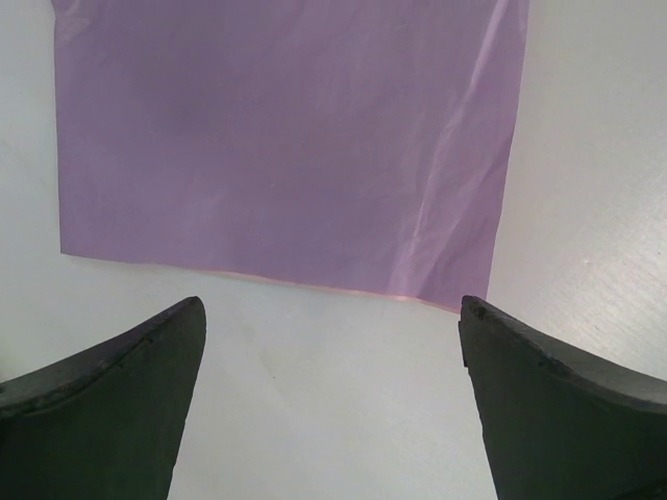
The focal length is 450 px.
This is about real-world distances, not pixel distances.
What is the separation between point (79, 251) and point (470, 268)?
0.827 feet

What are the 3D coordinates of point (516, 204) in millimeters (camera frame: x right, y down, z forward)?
(90, -22, 221)

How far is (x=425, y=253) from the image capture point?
23.8 centimetres

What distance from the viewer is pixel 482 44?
0.684 feet

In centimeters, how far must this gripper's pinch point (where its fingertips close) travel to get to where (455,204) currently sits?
10.9

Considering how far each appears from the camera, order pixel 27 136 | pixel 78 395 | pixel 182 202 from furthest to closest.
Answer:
1. pixel 27 136
2. pixel 182 202
3. pixel 78 395

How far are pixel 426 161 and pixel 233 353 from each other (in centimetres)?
17.1

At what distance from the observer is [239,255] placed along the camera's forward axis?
26.3cm

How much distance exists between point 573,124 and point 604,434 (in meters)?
0.176

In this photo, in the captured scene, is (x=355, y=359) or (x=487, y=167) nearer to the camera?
(x=487, y=167)

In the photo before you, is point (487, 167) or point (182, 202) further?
point (182, 202)

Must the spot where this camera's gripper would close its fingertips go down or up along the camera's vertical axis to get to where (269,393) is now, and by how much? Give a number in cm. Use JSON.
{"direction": "down", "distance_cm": 7.5}

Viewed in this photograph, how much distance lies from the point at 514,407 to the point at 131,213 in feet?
0.797

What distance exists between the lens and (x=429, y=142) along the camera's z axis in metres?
0.225

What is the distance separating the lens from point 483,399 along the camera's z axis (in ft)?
0.414

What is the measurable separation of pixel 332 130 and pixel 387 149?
30mm

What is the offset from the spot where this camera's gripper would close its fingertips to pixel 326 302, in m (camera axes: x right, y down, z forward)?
(-0.003, 0.012, 0.112)

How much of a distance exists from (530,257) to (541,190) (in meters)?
0.034

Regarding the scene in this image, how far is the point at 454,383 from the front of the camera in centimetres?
25.3

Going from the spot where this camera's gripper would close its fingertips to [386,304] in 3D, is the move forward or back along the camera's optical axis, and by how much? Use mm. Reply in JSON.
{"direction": "forward", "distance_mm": 104}

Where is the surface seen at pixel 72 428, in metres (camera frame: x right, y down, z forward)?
(-0.044, 0.030, 0.075)

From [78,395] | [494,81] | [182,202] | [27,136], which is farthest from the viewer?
[27,136]

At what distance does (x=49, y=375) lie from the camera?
0.083 m

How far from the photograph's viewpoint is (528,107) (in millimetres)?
209

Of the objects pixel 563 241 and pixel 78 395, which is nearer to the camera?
pixel 78 395

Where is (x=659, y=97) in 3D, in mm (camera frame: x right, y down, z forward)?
(143, -67, 194)

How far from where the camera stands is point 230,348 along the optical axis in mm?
291
